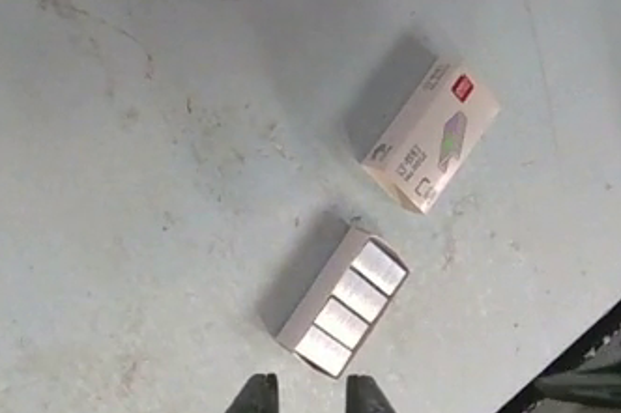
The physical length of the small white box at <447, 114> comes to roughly 5.7 cm.
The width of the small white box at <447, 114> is 3.2 cm.
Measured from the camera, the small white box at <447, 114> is 30.8 cm away.
